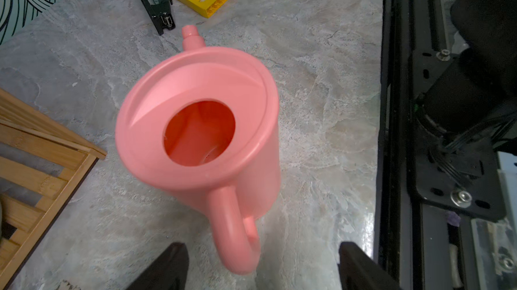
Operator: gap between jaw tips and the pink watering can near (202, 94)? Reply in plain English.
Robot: My estimate: 8.7 cm.
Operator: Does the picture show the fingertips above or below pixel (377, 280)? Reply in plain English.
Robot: In the picture, the fingertips are above pixel (377, 280).
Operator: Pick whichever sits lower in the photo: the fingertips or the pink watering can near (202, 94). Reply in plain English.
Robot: In the photo, the fingertips appear lower than the pink watering can near (202, 94).
